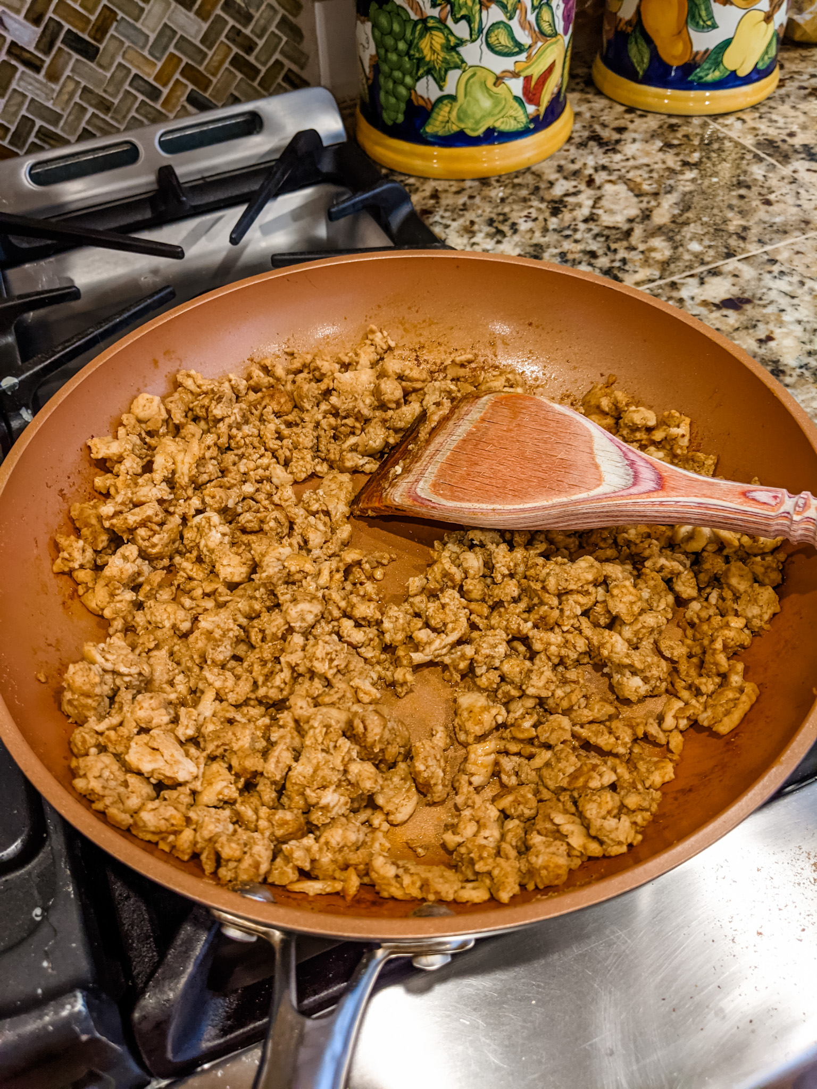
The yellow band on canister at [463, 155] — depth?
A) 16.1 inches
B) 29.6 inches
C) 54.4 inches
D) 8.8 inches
B)
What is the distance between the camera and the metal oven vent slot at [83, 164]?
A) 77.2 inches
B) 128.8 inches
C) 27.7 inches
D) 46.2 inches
C)
